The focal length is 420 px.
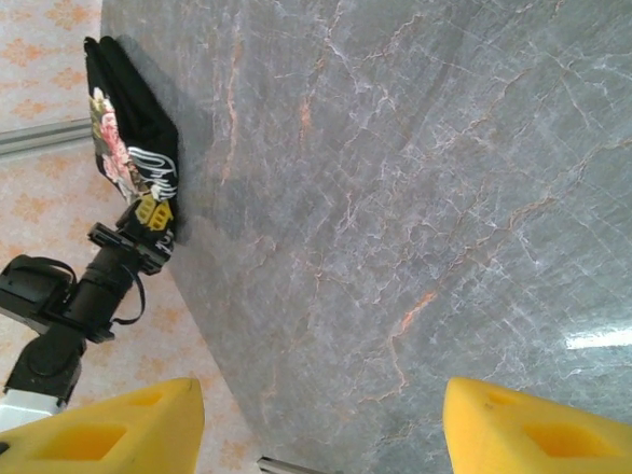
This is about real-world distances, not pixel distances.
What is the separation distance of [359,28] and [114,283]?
0.41m

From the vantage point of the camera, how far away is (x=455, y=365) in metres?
0.31

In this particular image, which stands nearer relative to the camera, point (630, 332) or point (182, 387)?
point (182, 387)

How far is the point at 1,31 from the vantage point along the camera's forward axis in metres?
0.56

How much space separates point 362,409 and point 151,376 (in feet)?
1.58

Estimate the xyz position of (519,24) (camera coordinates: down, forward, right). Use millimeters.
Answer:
(-99, 194, 95)

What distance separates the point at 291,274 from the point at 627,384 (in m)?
0.29

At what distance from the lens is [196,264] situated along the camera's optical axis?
2.140 feet

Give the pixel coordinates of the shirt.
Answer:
(123, 144)

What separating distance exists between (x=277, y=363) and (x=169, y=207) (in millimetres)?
268

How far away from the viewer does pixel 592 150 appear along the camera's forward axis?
7.46 inches

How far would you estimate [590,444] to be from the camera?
6.6 centimetres

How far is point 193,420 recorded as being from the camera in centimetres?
8.8

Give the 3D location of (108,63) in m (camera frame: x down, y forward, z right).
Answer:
(-0.227, 0.547, -0.270)

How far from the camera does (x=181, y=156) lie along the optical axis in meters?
0.55

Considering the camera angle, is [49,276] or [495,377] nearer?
[495,377]

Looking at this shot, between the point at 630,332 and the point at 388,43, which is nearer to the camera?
the point at 630,332

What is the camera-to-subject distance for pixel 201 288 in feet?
2.22
